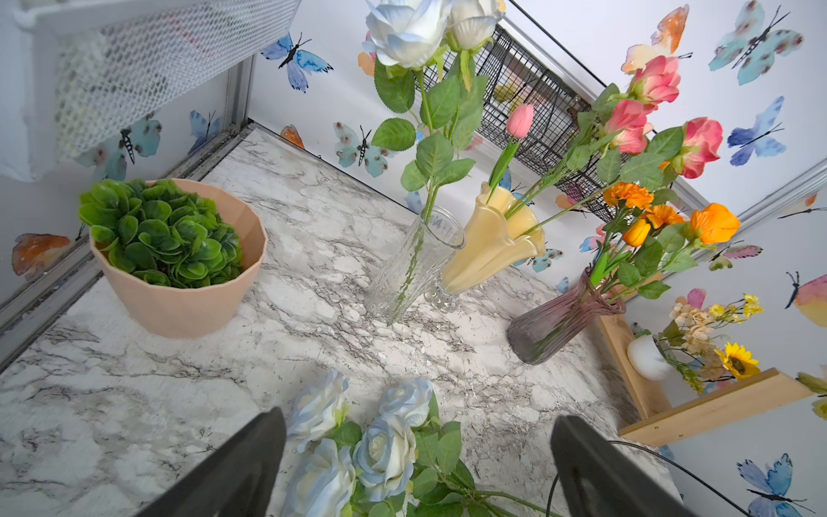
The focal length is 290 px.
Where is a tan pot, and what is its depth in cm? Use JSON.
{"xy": [176, 313], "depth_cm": 28.0}
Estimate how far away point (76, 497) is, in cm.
23.4
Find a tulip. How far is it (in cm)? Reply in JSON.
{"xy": [635, 234], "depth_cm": 50.9}
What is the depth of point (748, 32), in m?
0.525
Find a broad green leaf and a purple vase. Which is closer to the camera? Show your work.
Broad green leaf: pixel (394, 90), depth ≈ 27.9 cm
Purple vase: pixel (549, 325), depth ≈ 56.0 cm
Comparison: 27.9 < 56.0
Answer: broad green leaf
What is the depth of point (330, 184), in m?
0.639
